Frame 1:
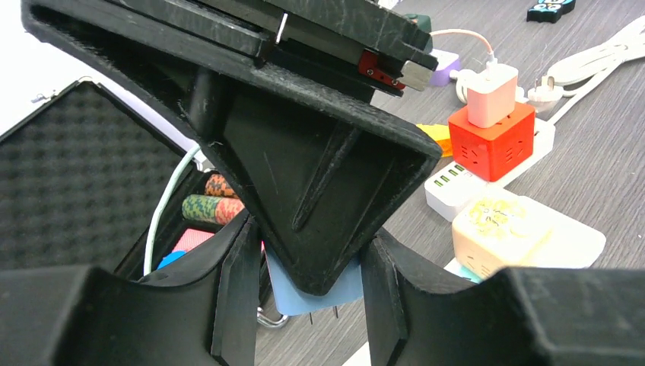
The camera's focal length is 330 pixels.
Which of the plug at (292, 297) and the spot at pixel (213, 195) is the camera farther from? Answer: The spot at pixel (213, 195)
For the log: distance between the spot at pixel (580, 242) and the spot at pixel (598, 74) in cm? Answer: 27.2 cm
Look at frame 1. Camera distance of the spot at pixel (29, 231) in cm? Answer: 39.1 cm
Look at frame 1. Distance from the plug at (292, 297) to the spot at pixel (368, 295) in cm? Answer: 4.2 cm
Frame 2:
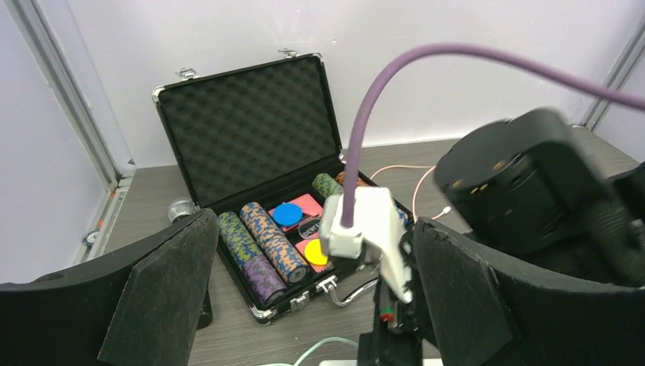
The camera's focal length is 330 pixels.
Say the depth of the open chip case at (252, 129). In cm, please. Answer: 56.8 cm
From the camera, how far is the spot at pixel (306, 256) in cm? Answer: 49.1 cm
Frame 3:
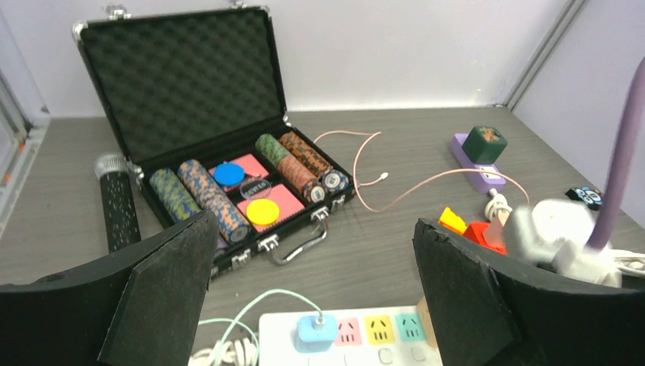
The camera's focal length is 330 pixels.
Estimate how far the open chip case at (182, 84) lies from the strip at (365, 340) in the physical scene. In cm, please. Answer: 45.8 cm
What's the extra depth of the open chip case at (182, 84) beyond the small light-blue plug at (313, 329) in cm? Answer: 17.6 cm
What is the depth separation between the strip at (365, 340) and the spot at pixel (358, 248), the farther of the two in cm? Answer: 12.7 cm
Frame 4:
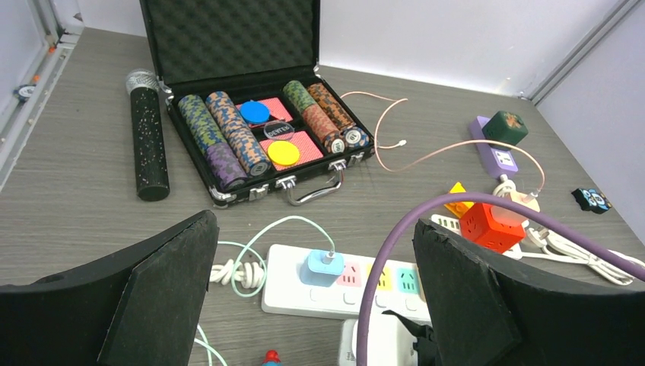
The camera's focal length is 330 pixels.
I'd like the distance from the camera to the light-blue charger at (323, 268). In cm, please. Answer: 36.7 cm
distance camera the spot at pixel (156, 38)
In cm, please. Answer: 47.4 cm
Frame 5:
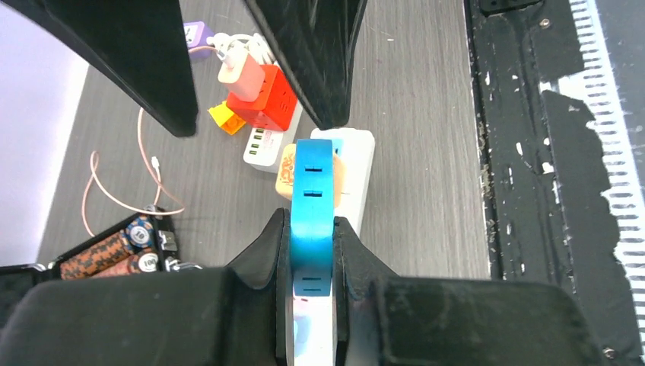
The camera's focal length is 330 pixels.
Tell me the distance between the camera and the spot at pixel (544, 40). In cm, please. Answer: 38.0 cm
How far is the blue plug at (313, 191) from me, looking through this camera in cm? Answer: 13.1 cm
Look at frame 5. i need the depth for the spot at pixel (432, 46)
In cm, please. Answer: 42.8 cm
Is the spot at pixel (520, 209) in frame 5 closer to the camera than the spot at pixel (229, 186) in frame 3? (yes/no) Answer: Yes
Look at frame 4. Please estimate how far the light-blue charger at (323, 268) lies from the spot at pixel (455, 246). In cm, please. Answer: 27.6 cm
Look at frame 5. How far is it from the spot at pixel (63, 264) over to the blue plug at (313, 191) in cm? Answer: 52.2 cm
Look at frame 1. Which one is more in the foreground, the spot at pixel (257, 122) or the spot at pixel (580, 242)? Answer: The spot at pixel (257, 122)
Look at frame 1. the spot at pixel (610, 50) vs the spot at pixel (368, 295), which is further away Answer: The spot at pixel (610, 50)
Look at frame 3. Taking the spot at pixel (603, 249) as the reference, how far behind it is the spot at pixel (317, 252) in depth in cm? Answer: 32.1 cm
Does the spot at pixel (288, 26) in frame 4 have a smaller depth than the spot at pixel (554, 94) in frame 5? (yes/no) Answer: No
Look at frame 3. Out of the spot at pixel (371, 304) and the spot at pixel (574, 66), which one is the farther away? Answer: The spot at pixel (574, 66)
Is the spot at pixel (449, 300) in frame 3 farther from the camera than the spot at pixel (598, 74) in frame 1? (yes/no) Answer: No
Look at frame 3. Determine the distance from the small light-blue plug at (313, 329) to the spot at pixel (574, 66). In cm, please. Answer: 90.2 cm
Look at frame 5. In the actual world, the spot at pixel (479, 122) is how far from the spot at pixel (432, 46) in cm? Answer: 12.5 cm
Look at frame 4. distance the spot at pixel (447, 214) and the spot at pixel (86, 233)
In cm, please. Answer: 53.0 cm
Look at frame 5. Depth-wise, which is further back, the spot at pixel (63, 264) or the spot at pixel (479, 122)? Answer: The spot at pixel (63, 264)
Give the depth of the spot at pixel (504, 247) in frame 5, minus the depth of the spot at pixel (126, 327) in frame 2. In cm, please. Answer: 26.0 cm
